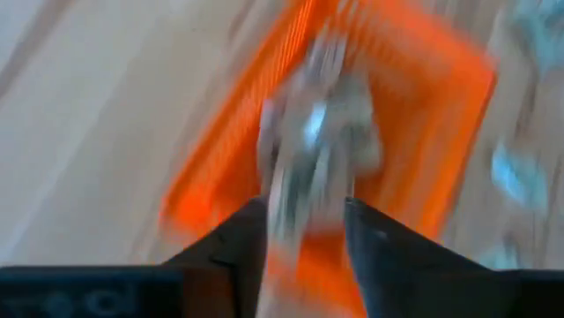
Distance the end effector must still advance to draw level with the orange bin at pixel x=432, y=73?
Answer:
Around 8.6 cm to go.
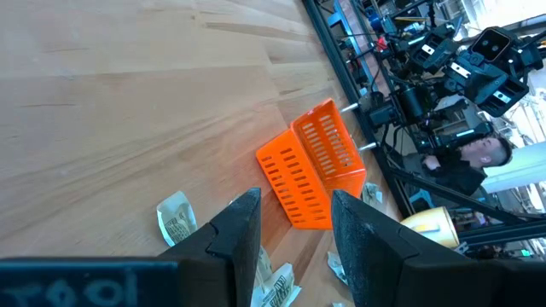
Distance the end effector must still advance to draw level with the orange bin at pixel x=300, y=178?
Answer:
Around 13.2 cm to go.
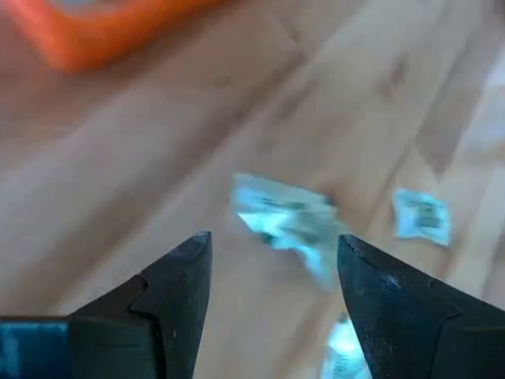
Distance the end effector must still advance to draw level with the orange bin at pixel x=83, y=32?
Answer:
Around 3.5 cm to go.
